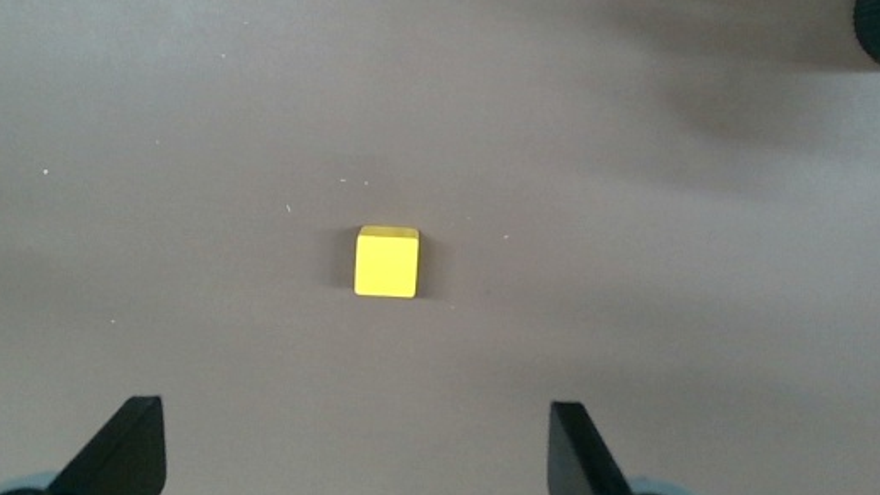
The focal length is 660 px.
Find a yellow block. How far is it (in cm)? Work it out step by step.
Pixel: (385, 248)
Edges: (357, 259), (418, 263)
Size in the image = sqrt((418 - 357)**2 + (263 - 259)**2) = 61 px
Actual size ~ 4.9 cm
Depth = focal length * actual size / size in the image = 660 * 4.9 / 61 = 53.0 cm
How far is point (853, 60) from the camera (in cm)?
54.9
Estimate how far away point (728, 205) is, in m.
0.565
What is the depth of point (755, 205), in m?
0.564
